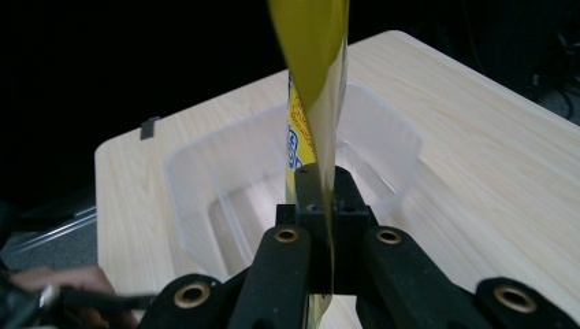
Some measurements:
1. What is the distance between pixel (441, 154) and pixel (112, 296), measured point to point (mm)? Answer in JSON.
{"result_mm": 372}
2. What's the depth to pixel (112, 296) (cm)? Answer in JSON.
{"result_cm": 17.9}
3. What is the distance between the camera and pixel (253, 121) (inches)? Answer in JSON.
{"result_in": 13.1}
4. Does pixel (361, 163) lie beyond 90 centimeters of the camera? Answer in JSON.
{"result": false}
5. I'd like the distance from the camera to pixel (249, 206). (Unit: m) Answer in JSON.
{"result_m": 0.366}
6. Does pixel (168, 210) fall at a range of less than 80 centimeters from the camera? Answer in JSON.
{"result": true}
